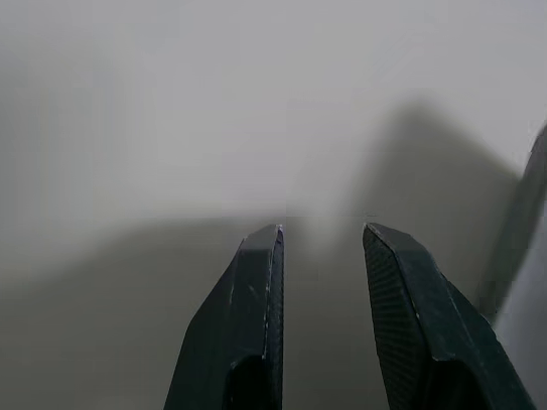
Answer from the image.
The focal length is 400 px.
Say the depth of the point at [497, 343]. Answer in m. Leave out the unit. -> 0.060
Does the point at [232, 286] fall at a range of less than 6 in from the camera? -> yes
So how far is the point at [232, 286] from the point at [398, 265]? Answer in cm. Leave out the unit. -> 3.0
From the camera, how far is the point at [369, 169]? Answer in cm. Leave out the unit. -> 13.3
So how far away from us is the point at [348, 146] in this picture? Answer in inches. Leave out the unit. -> 5.3
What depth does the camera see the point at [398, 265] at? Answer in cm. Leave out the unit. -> 7.2
